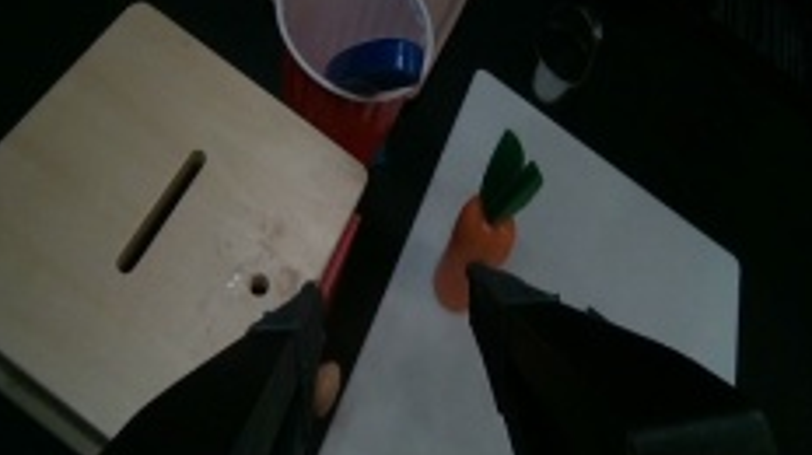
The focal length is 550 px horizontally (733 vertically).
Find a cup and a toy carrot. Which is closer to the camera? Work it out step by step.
Cup: at (568, 47), depth ≈ 50.7 cm
Toy carrot: at (484, 222), depth ≈ 33.5 cm
Depths: 33.5 < 50.7
Closer to the camera: toy carrot
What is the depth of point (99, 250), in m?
0.240
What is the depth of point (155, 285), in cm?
24.0
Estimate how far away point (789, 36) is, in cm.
68.3
